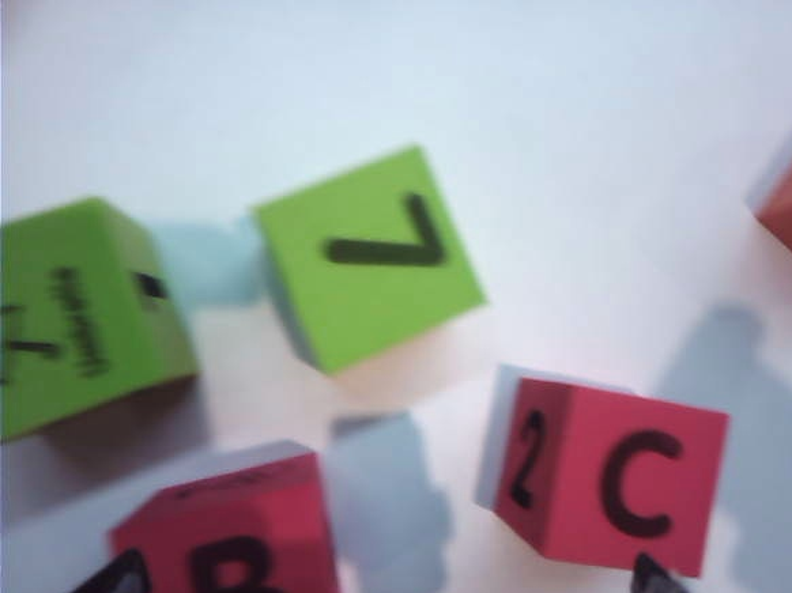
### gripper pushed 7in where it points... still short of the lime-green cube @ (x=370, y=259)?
no

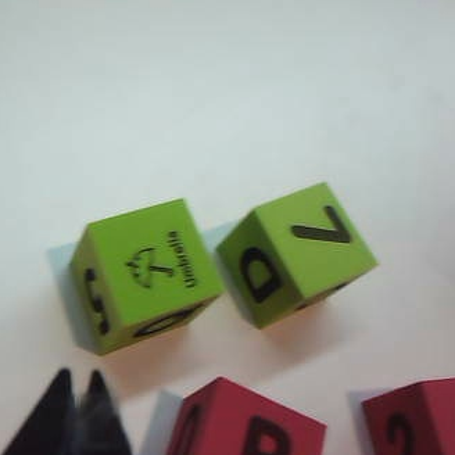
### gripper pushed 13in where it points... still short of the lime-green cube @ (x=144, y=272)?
no

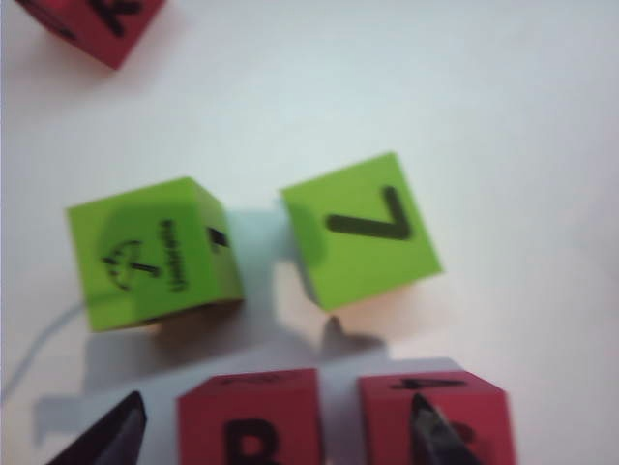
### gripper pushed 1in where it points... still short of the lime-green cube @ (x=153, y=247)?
yes

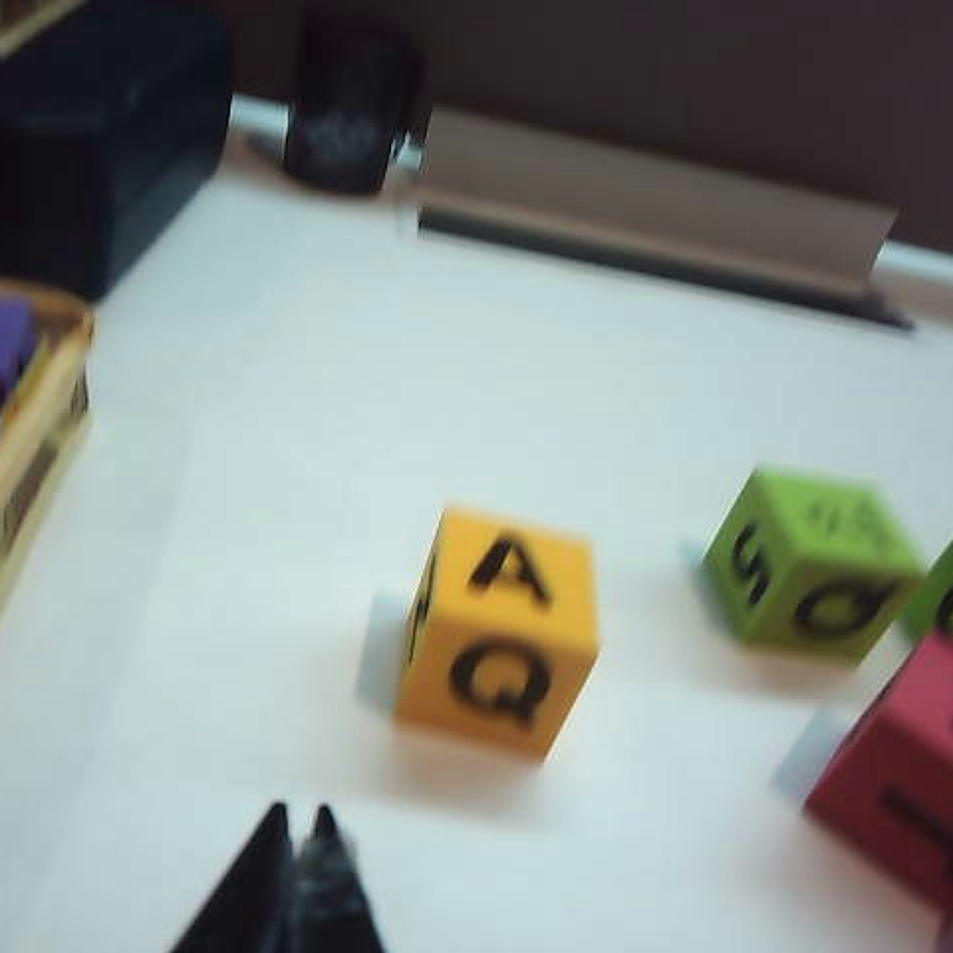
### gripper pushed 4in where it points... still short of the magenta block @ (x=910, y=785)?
yes

